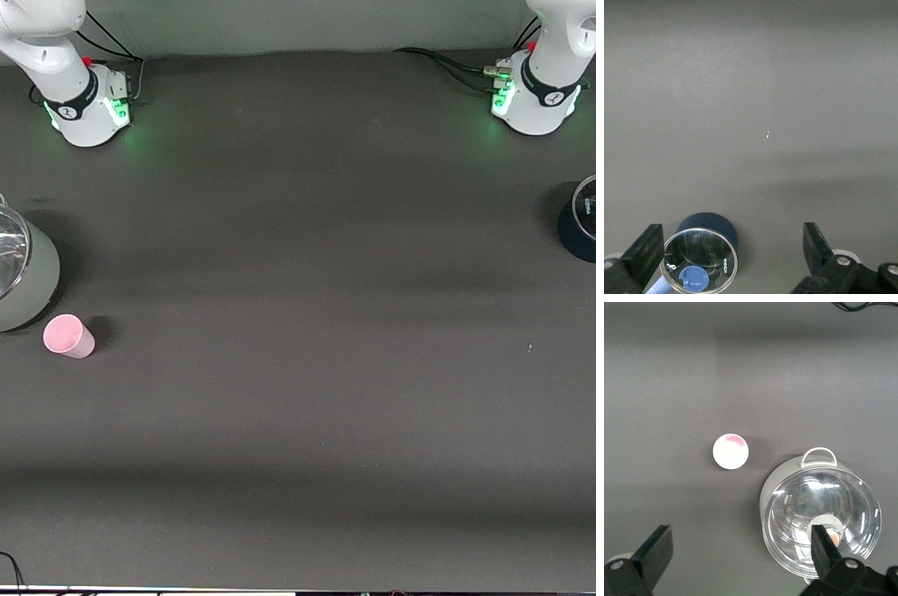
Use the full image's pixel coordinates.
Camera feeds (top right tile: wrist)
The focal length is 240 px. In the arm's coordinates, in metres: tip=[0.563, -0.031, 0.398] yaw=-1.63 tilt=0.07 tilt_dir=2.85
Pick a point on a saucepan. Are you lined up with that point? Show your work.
Saucepan: pixel (725, 222)
Going straight down, the gripper lands at: (747, 147)
Gap right in the image ~ -0.057 m
Gap up in the image ~ -0.183 m
Image right, in the arm's axes = (cos(yaw), sin(yaw)) = (cos(-1.63), sin(-1.63)) = (-0.059, -0.998)
Image up, in the arm's axes = (-sin(yaw), cos(yaw)) = (0.998, -0.059)
Move = gap right * image right + gap up * image up = -0.057 * (-0.059, -0.998) + (-0.183) * (0.998, -0.059) = (-0.179, 0.068) m
New position = tip + move = (0.563, -0.031) + (-0.179, 0.068) = (0.384, 0.037) m
Distance to move = sqrt((-0.179)**2 + 0.068**2) = 0.191 m
Lined up (within 0.02 m)? 0.191 >= 0.02, so no
